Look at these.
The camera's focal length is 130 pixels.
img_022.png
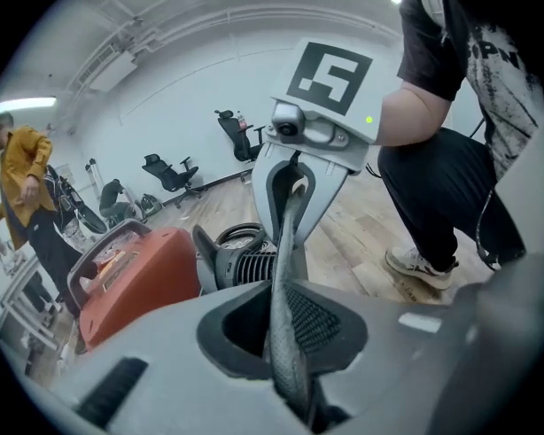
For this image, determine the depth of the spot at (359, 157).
10.2 cm.
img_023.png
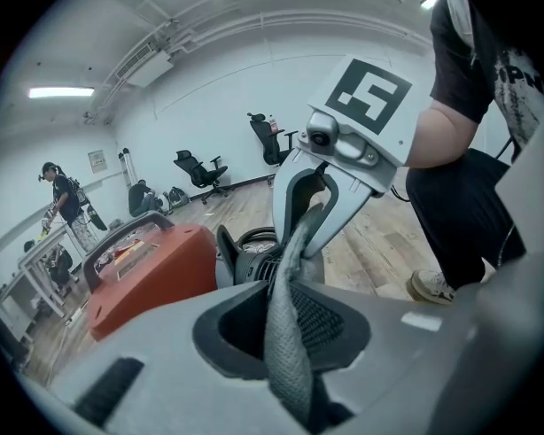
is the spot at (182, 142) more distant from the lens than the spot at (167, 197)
Nope.
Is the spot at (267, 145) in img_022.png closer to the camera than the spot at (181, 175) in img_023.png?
Yep.
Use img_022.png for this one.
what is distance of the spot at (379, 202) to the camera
75.5 cm.
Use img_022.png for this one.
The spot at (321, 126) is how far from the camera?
10.0 cm.
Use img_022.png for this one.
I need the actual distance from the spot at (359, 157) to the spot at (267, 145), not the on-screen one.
9.5 cm.
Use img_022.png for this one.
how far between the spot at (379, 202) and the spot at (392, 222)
22.1 cm.
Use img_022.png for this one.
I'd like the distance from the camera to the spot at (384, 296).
33.1 cm.
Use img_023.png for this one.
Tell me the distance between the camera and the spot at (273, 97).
182.5 cm.
